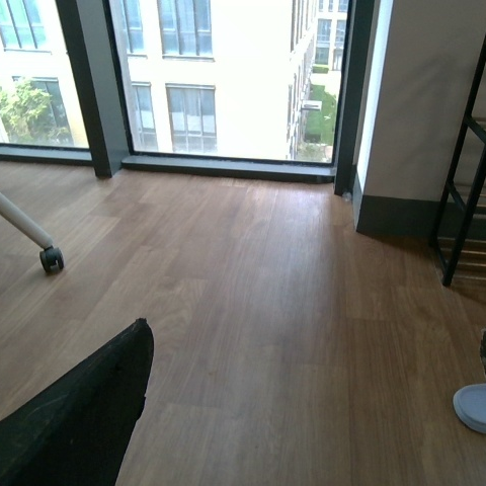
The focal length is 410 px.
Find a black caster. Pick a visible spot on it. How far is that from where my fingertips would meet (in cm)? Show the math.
Where the fingertips would meet: at (312, 333), depth ≈ 10.2 cm
Black caster: at (51, 257), depth ≈ 96.0 cm
Forward = object depth − fingertip depth = 96.0 − 10.2 = 85.8 cm
Right of the fingertips ≈ -54.8 cm
Down from the fingertips ≈ 0.1 cm
Straight-line distance = √(forward² + right² + down²) = √(85.8² + (-54.8)² + 0.1²) = 101.8 cm
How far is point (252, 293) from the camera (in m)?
0.902
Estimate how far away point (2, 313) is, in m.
0.851
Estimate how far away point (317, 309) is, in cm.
85.8
